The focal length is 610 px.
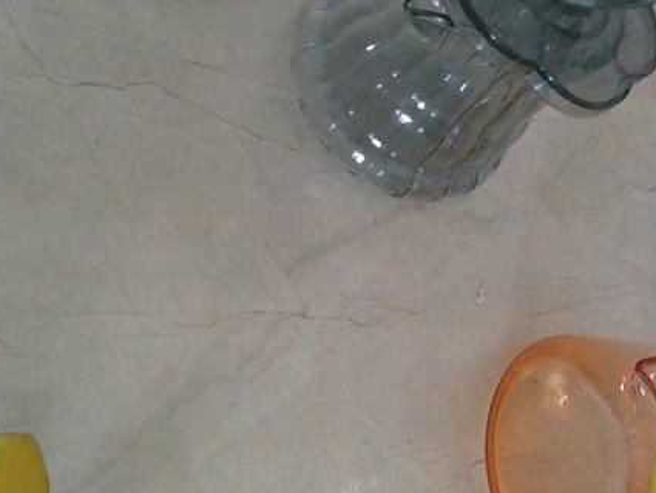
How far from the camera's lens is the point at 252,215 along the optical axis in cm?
23.1

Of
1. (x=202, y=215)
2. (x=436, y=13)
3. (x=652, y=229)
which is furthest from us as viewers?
(x=652, y=229)

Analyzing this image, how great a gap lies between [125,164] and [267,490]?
122 mm

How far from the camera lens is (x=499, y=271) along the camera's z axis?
28.1cm

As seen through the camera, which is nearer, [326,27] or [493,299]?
[326,27]

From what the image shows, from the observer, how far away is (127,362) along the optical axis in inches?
7.76

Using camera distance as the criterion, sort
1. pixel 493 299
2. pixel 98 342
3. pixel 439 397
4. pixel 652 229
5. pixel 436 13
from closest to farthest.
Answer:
pixel 436 13
pixel 98 342
pixel 439 397
pixel 493 299
pixel 652 229

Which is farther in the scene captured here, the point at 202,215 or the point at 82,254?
the point at 202,215

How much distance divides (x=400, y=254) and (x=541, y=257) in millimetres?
84

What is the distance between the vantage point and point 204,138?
22.9 cm

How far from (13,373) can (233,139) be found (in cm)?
11.1

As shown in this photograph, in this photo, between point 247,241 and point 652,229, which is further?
point 652,229

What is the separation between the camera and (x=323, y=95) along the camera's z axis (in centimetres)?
22.7

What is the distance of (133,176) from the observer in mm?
213

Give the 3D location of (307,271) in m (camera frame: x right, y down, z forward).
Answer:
(-0.008, 0.009, 0.235)

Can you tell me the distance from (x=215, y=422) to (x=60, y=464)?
4.8 centimetres

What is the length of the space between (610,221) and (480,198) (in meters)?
0.093

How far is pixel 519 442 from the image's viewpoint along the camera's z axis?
0.256 m

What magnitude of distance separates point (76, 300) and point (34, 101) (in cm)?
6.9

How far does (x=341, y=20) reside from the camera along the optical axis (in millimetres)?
226

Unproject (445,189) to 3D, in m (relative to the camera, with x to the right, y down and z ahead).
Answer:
(0.048, -0.024, 0.248)

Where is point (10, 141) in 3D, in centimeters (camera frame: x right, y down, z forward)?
(-10.3, -3.4, 19.8)

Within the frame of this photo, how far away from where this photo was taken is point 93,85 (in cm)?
21.5
